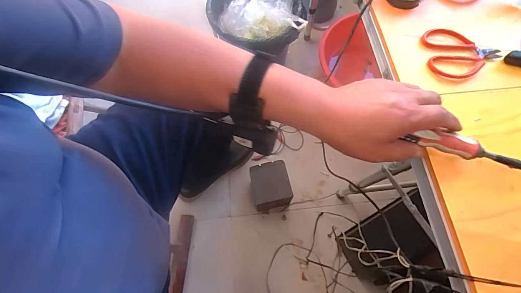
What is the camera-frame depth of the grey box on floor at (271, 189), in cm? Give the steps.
Opposite edges: (265, 162), (277, 210)
Actual size parallel to the image plane ≈ 13.8 cm
Size in pixels = √((277 − 265)² + (210 − 162)²) = 49 px
Focal length ≈ 280 px
Depth = focal length × actual size ÷ size in pixels = 280 × 13.8 ÷ 49 = 78.9 cm
